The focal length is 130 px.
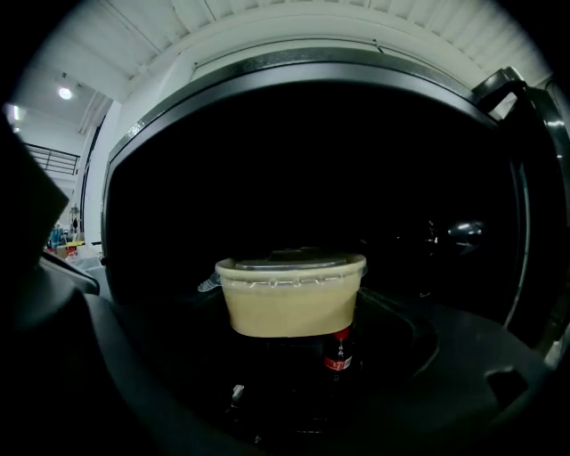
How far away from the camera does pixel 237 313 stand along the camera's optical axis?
69 mm

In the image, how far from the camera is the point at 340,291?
2.81 inches

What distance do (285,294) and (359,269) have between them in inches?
1.83

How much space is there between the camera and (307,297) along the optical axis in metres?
0.069

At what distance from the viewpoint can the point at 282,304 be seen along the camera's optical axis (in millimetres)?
68

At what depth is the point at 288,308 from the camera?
0.222 ft

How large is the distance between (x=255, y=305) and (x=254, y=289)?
0.41 inches

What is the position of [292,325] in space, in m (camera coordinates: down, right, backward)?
(0.058, 0.003, -0.067)

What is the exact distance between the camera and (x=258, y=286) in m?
0.069

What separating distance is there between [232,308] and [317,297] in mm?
51

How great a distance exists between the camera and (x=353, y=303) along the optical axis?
0.075 meters

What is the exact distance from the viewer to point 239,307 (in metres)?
0.069

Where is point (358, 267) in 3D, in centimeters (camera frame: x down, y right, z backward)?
(2.6, 4.2, -7.4)

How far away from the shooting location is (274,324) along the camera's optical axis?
6.7cm

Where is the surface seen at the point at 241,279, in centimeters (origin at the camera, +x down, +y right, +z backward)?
(3.0, -2.6, -7.0)
